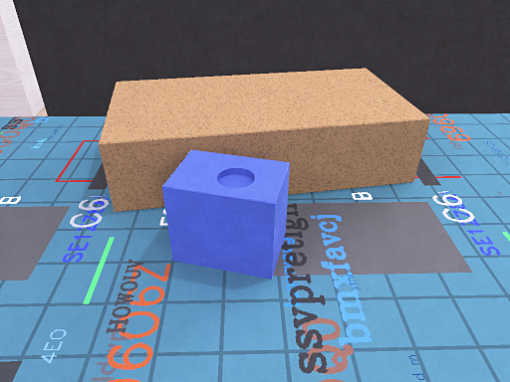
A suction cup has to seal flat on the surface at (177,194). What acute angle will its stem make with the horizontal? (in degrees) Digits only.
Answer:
1
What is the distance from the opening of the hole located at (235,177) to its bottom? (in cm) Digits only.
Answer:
0.4
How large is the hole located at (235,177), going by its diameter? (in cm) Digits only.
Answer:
2.1
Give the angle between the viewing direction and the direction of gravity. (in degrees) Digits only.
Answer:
56
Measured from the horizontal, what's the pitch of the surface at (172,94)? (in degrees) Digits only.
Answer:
0
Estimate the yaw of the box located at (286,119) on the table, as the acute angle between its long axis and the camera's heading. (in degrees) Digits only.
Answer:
79
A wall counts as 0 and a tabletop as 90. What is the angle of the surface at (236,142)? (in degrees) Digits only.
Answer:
0
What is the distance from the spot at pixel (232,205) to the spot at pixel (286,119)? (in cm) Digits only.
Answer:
10.1
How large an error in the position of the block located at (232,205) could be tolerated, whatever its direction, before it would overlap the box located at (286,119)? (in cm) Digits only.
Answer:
1.7
